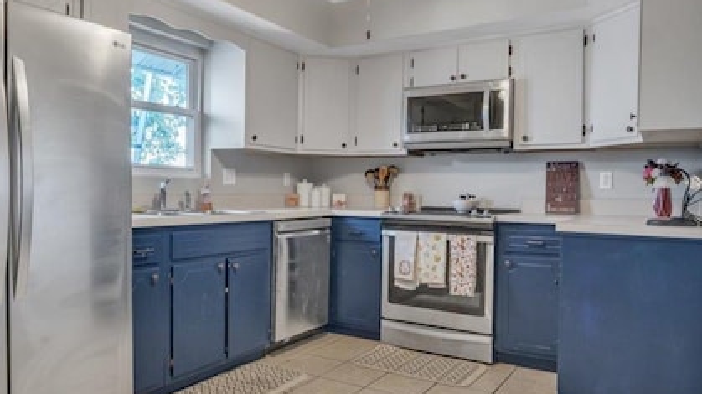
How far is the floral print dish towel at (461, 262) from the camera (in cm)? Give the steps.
Edge pixels: (463, 234), (462, 296)
Physical size: about 39.9 cm
Size in pixels = sqrt((463 - 462)^2 + (296 - 234)^2) = 62 px
Focal length: about 540 px
Distance from the camera = focal length * physical size / size in pixels = 540 * 39.9 / 62 = 347.5 cm
